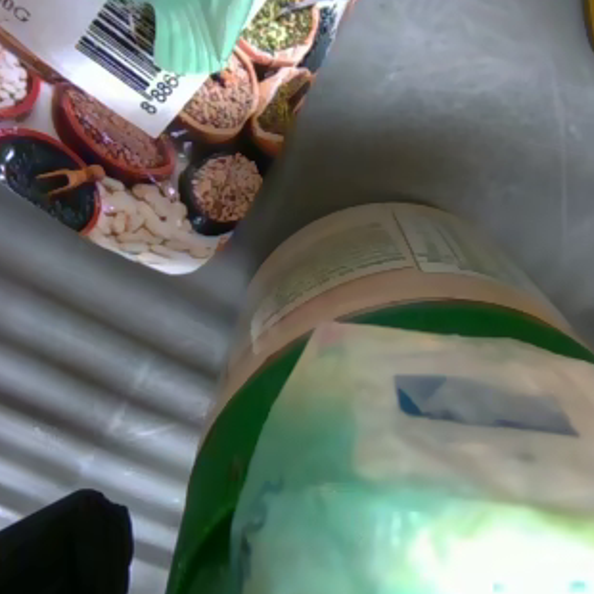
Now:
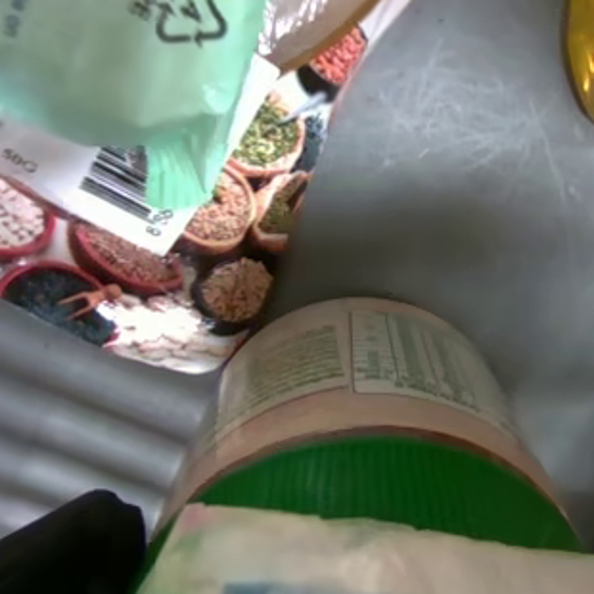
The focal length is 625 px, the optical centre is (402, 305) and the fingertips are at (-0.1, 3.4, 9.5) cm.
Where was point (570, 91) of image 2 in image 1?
[584, 29]
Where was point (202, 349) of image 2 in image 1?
[182, 248]
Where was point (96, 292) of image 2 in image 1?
[78, 171]
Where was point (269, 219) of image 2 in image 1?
[269, 115]
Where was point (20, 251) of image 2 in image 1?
out of view
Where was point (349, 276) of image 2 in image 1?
[338, 194]
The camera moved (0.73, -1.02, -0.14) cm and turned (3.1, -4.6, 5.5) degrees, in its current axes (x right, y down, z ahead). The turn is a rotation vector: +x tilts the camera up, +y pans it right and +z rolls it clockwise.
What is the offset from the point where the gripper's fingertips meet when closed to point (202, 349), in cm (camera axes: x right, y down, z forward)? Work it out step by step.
Same point in image 1: (182, 248)
Lens distortion: small
With the camera's turn undone = (182, 248) rotated by (-3.1, 4.6, -5.5) degrees = (235, 301)
Parallax in y = 301 - 349 = -48 px
Pixels from centre = 301 - 305 = -4 px
Depth = (focal length * move down - pixels from centre * move ahead) / parallax = (625 * (-1.02) - (-4) * (-0.14)) / (-48) = (-637.5 - 0.56) / (-48) = -638.06 / (-48) = 13.3 cm
Right of the camera = (x - centre x) * depth / focal length = (202 - 402) * 13.3 / 625 = -4.3 cm
Down from the camera = (y - centre y) * depth / focal length = (349 - 305) * 13.3 / 625 = 0.9 cm
From the fingertips = (right, down, depth) - fingertips = (-4.3, 0.9, 13.3) - (-0.1, 3.4, 9.5) = (-4.2, -2.5, 3.8) cm
Between the fingers? no
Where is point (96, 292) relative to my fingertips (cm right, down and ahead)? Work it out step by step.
Same point in image 1: (78, 171)
Lens distortion: small
With the camera's turn undone = (78, 171) rotated by (-3.1, 4.6, -5.5) degrees = (133, 238)
Parallax in y = 238 - 292 = -54 px
Pixels from centre = 238 - 305 = -67 px
Depth = (focal length * move down - pixels from centre * move ahead) / parallax = (625 * (-1.02) - (-67) * (-0.14)) / (-54) = (-637.5 - 9.38) / (-54) = -646.88 / (-54) = 12.0 cm
Right of the camera = (x - centre x) * depth / focal length = (96 - 402) * 12.0 / 625 = -5.9 cm
Down from the camera = (y - centre y) * depth / focal length = (292 - 305) * 12.0 / 625 = -0.2 cm
From the fingertips = (right, down, depth) - fingertips = (-5.9, -0.2, 12.0) - (-0.1, 3.4, 9.5) = (-5.8, -3.6, 2.5) cm
Between the fingers? no
